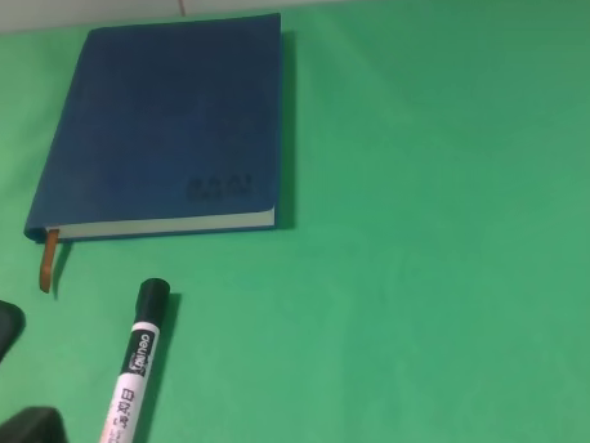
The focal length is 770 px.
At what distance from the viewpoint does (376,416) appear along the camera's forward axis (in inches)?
15.60

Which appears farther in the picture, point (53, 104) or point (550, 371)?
point (53, 104)

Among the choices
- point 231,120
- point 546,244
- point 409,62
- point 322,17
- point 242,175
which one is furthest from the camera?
point 322,17

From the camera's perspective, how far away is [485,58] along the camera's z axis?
60.1 cm

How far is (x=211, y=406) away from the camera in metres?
0.412

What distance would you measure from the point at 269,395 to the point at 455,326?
11.0 centimetres

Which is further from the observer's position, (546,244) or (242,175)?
(242,175)

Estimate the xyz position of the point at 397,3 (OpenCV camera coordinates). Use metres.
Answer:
(0.088, -0.187, 0.668)

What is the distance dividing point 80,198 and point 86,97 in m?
0.108

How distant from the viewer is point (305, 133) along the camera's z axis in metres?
0.560

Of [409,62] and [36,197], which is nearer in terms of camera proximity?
[36,197]

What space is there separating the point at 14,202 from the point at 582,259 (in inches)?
14.63

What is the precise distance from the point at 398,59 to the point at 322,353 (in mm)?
280

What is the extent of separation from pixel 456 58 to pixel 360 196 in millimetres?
168

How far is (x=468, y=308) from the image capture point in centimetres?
43.7

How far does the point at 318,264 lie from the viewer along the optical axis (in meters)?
0.472

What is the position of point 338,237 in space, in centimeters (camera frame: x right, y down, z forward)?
(2.7, 1.0, 48.6)

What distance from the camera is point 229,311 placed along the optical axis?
45.5 centimetres

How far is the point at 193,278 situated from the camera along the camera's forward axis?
476mm

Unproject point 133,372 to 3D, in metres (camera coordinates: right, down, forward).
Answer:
(-0.085, 0.080, 0.413)

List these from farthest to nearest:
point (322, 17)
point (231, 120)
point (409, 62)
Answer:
point (322, 17)
point (409, 62)
point (231, 120)

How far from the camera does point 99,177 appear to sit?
52.5cm

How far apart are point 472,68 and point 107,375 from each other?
35.1 cm
